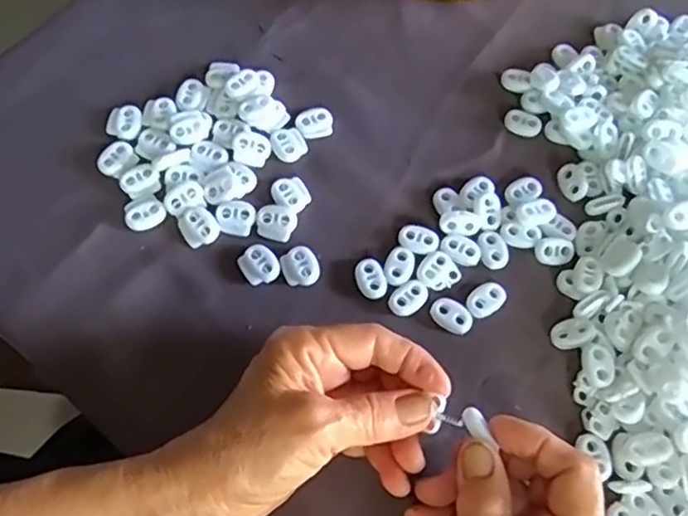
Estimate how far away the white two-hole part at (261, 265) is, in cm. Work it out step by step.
Endpoints: (248, 247), (271, 282)
Physical size ≈ 2.3 cm
Size in pixels = √((271 - 248)² + (282 - 247)²) = 42 px
Focal length ≈ 640 px
Depth = focal length · physical size / size in pixels = 640 · 2.3 / 42 = 35.0 cm
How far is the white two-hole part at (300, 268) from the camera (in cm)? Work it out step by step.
Endpoints: (280, 266), (320, 266)
Physical size ≈ 2.1 cm
Size in pixels = 320 - 280 = 40 px
Depth = focal length · physical size / size in pixels = 640 · 2.1 / 40 = 33.6 cm
